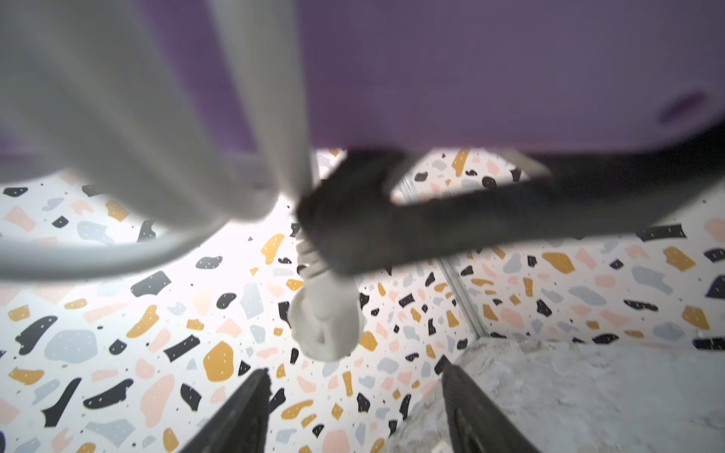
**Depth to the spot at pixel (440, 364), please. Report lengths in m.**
0.694m

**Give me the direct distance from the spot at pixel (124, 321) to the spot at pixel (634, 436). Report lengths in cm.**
78.7cm

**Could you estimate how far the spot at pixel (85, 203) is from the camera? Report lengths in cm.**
45.8cm

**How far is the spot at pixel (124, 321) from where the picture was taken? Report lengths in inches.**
17.0in

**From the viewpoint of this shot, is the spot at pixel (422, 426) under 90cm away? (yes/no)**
yes

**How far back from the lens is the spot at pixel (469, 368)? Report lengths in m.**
0.639m

